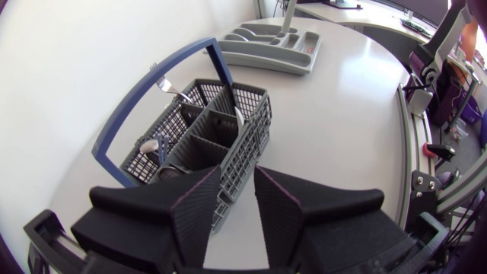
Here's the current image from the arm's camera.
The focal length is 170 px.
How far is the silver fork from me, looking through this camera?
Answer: 281 mm.
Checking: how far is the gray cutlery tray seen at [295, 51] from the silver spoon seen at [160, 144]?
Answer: 445 mm.
